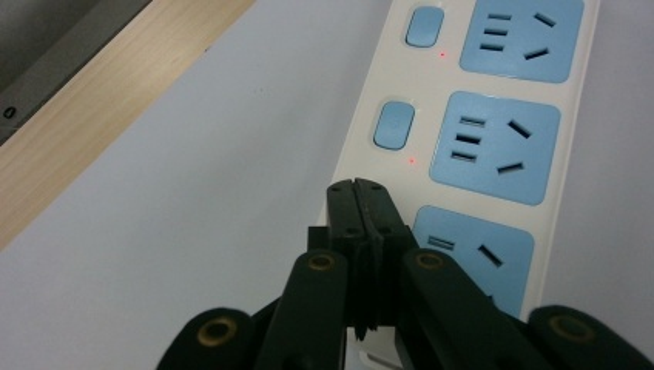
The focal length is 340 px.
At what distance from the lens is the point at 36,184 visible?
0.726 feet

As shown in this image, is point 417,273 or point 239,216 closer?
point 417,273

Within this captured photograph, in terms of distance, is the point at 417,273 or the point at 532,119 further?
the point at 532,119

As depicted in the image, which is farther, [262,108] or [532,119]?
[262,108]

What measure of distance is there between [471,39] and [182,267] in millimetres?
154

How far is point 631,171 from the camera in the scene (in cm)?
12.3

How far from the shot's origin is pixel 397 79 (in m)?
0.123

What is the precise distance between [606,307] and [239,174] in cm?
15.3

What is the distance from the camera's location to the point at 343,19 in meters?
0.172

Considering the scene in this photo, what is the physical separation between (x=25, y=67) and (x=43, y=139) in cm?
152.6

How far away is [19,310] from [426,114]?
21.9cm

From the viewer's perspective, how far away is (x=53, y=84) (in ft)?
4.075

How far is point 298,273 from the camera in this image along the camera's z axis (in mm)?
68

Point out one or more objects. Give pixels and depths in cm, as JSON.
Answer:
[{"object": "blue switch", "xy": [394, 124], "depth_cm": 11.8}, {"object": "strip", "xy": [401, 70], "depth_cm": 12.3}, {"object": "small red light", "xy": [412, 161], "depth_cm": 11.3}]

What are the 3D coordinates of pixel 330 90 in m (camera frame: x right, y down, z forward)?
(0.002, -0.046, 0.162)

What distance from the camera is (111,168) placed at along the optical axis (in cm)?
18.3

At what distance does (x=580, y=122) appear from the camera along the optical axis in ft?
0.433

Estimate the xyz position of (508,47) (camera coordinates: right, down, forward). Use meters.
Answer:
(0.063, -0.048, 0.115)
